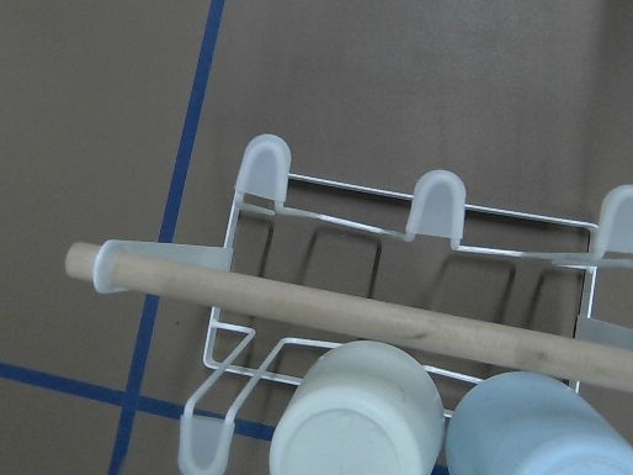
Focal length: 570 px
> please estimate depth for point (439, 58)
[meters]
Around 0.372 m
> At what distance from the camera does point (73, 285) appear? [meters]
Around 0.395 m
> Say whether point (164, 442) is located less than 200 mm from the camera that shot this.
No
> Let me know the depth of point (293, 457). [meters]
Around 0.214 m
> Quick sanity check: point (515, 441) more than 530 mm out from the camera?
No
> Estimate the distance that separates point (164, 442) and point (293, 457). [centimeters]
Around 19.9 cm
